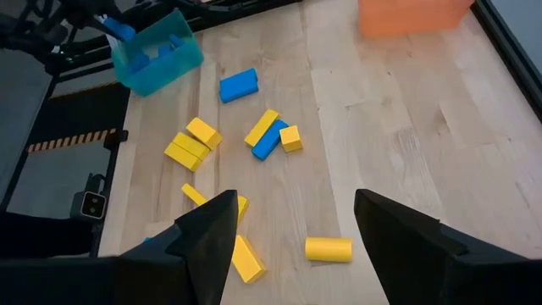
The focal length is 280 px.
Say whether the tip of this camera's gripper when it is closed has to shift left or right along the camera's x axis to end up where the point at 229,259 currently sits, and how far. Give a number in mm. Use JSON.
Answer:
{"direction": "left", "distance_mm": 25}

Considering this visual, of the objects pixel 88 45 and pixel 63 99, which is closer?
pixel 88 45

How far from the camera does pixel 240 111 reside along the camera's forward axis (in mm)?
529

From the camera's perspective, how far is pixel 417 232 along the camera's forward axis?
0.069 metres

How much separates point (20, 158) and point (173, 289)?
2.540 metres

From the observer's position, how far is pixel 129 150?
1.838ft

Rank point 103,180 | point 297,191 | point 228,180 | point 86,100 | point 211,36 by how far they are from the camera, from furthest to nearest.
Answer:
1. point 86,100
2. point 211,36
3. point 103,180
4. point 228,180
5. point 297,191

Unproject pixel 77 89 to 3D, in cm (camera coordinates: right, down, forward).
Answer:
(-149.4, -49.5, 208.4)

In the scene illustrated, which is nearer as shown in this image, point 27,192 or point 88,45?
point 88,45

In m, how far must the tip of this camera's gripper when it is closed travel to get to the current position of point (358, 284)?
0.306

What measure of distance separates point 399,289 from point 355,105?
0.426m

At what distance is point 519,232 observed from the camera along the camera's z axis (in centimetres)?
33.4

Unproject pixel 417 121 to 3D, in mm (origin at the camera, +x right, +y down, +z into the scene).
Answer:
(229, -51, 430)

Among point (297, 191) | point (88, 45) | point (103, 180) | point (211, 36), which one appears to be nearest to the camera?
point (297, 191)

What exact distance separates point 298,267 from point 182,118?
366mm

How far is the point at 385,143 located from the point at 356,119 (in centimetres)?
6.3

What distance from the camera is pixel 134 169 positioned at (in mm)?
535

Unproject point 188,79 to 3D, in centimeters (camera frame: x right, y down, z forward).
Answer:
(-18.5, -16.5, 60.7)

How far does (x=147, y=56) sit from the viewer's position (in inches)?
25.13

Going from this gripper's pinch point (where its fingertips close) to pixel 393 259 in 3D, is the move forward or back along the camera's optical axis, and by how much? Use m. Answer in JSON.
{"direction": "back", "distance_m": 0.031}

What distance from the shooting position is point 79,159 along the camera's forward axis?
173.7cm

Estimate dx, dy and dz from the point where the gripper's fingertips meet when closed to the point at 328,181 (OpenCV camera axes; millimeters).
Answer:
(76, 25, 316)

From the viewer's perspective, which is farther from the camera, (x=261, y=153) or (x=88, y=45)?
(x=88, y=45)

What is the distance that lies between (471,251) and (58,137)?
2.388 m

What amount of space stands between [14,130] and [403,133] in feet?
8.884

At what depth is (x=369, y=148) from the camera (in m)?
0.431

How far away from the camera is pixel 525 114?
39.2cm
